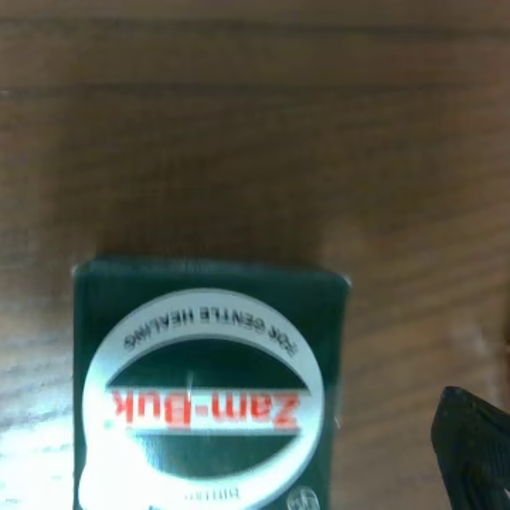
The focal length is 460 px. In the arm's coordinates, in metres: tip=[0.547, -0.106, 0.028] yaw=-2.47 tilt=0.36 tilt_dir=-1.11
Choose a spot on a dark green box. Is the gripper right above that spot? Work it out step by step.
Dark green box: pixel (207, 335)
Where the gripper would land: (201, 405)
Error right in the picture ≈ 0.002 m
Error up in the picture ≈ 0.017 m
Picture right, in the arm's axes = (cos(yaw), sin(yaw)) = (cos(-2.47), sin(-2.47)) = (-0.783, -0.622)
Picture up, in the arm's axes = (-sin(yaw), cos(yaw)) = (0.622, -0.783)
Move = error right · picture right + error up · picture up = 0.002 · (-0.783, -0.622) + 0.017 · (0.622, -0.783) = (0.009, -0.015) m
Target = tip + move = (0.547, -0.106) + (0.009, -0.015) = (0.556, -0.121) m
Length of the move = √(0.009² + (-0.015)²) = 0.017 m
Lined up (within 0.02 m)? 0.017 < 0.02, so yes
